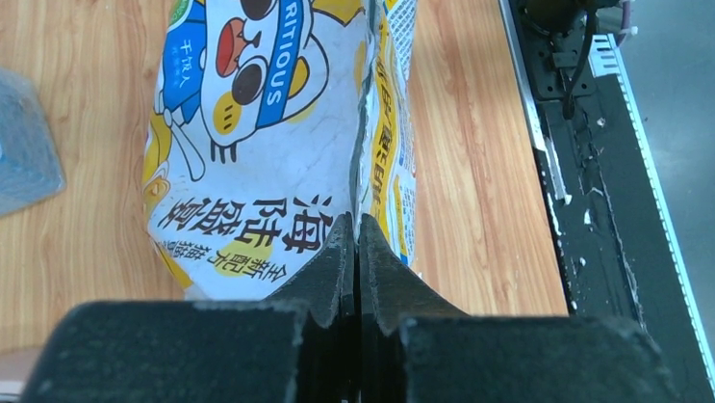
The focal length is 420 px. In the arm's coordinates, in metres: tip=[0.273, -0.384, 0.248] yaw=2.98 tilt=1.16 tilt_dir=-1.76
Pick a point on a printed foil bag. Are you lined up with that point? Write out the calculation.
Printed foil bag: at (278, 94)
Where the gripper would land if lowered straight down: (338, 263)
Offset right in the picture ≈ -0.036 m
Offset up in the picture ≈ 0.067 m
Picture right, in the arm's axes = (cos(yaw), sin(yaw)) = (cos(2.98), sin(2.98)) = (-0.987, 0.161)
Picture up, in the arm's axes = (-sin(yaw), cos(yaw)) = (-0.161, -0.987)
Move = offset right · picture right + offset up · picture up = -0.036 · (-0.987, 0.161) + 0.067 · (-0.161, -0.987) = (0.025, -0.072) m
Target = tip + move = (0.273, -0.384) + (0.025, -0.072) = (0.298, -0.456) m
Length of the move = √(0.025² + (-0.072)²) = 0.076 m
Lined up (within 0.02 m)? 0.076 ≥ 0.02, so no
